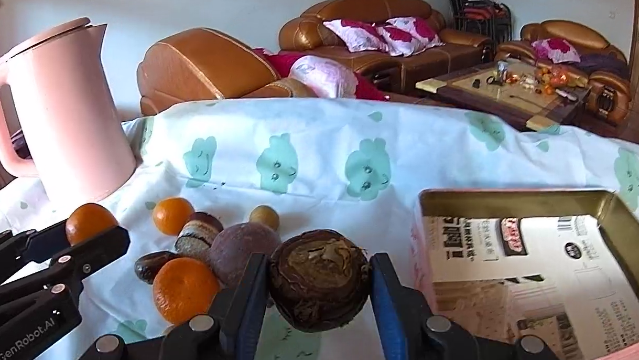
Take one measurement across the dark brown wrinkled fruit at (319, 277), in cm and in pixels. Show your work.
Actual span: about 3.7 cm
Endpoints: (309, 231), (331, 329)
Span in the image = sqrt((331 - 309)^2 + (329 - 231)^2) = 100 px
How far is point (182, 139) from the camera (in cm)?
36.2
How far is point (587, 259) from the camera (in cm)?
19.6
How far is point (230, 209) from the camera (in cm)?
30.2
